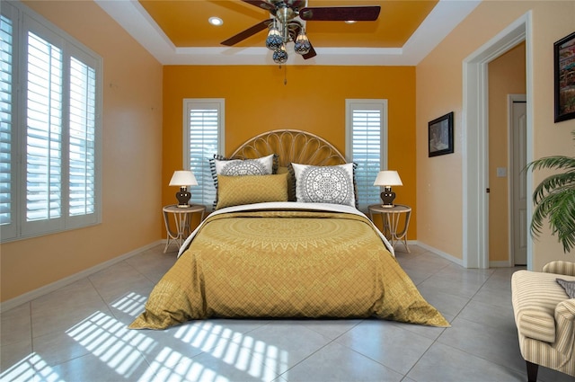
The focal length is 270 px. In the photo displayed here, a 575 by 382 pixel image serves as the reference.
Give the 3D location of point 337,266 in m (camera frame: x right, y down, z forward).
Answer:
(0.31, 0.47, 1.68)

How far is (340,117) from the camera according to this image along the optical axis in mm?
3830

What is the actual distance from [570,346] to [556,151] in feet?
4.45

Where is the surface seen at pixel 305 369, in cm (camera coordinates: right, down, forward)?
(9, 83, 126)

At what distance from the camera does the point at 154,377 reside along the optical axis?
1209 millimetres

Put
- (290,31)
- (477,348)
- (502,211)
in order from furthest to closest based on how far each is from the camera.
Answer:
(502,211), (290,31), (477,348)

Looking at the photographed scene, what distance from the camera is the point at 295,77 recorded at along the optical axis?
380cm

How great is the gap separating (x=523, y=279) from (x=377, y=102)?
2.95m

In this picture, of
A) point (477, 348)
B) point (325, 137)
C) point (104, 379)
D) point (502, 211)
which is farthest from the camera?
point (325, 137)

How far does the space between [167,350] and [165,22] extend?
3264 mm

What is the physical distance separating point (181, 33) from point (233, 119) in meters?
1.16

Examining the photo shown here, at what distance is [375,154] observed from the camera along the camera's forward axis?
381 cm

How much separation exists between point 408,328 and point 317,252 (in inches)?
27.0

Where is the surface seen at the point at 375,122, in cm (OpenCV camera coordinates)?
(125, -96, 381)

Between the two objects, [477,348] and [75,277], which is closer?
[477,348]

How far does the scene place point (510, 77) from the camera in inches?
115

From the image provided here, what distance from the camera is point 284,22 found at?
2.04 meters

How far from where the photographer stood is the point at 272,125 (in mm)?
3832

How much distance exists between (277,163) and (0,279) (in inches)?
103

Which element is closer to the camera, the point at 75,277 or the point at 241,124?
the point at 75,277

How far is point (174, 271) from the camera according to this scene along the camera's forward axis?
1.66 metres

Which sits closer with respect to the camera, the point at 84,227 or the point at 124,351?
the point at 124,351

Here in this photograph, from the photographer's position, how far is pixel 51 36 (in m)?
2.15
